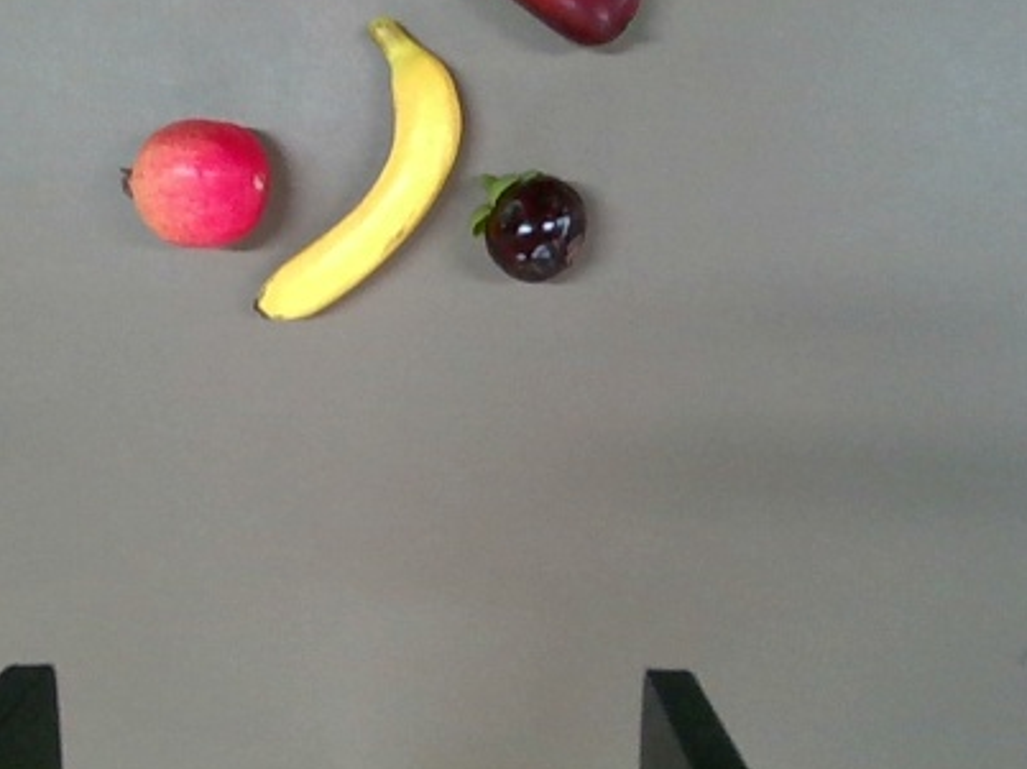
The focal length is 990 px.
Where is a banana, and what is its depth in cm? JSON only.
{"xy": [374, 192], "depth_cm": 57.9}
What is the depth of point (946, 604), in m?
0.611
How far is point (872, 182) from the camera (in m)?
0.572
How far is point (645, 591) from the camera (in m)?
0.634
